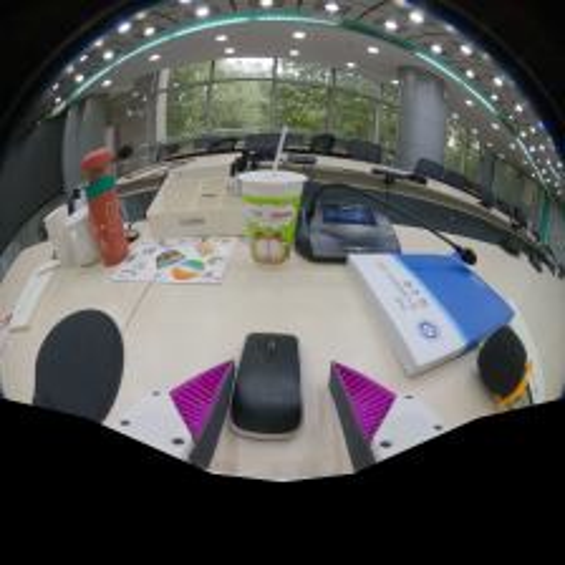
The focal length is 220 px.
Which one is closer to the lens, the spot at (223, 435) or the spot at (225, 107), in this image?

spot at (223, 435)

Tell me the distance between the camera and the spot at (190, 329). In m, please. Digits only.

0.236

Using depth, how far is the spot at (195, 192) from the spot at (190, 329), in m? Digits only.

0.314

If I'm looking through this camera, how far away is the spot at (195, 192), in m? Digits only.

0.417

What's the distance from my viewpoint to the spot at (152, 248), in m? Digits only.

0.376

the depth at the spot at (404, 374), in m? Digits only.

0.195

